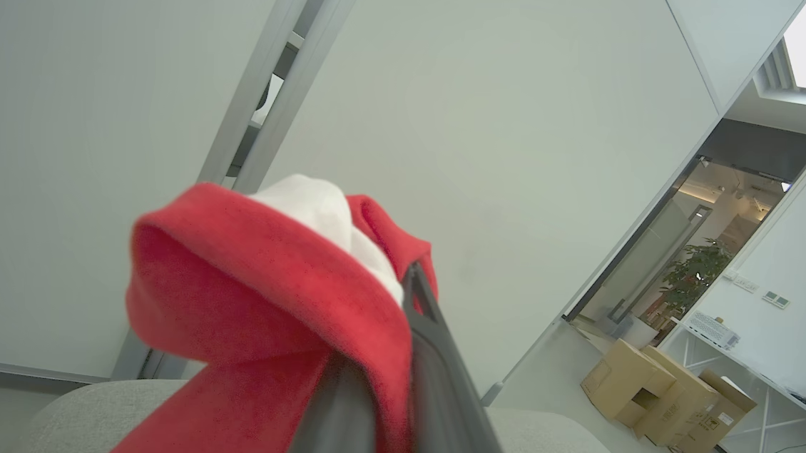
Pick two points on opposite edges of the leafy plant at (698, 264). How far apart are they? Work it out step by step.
Physical size: about 81.0 cm
Endpoints: (666, 303), (717, 243)
Apparent size = sqrt((717 - 666)^2 + (303 - 243)^2) = 79 px
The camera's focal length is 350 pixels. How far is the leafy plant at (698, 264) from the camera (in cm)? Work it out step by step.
Depth = focal length * physical size / apparent size = 350 * 81.0 / 79 = 358.9 cm
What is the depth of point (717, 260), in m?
3.515
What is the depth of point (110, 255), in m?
0.541
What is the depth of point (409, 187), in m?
0.689
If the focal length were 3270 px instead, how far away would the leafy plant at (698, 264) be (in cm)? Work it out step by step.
Depth = focal length * physical size / apparent size = 3270 * 81.0 / 79 = 3352.8 cm
